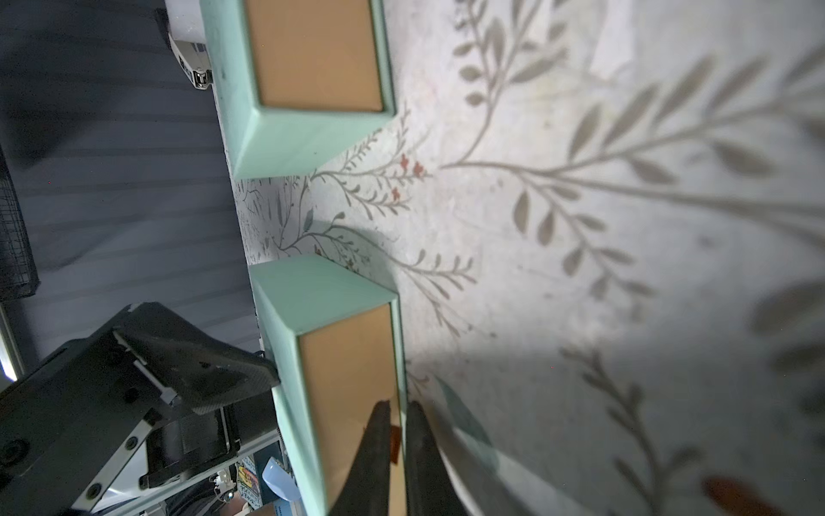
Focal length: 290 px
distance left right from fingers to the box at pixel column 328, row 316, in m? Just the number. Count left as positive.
0.023
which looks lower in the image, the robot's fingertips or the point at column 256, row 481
the point at column 256, row 481
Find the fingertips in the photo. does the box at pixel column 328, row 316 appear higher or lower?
higher
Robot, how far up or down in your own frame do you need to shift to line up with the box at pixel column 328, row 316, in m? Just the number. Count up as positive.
0.033
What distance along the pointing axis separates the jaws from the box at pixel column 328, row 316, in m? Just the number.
0.008
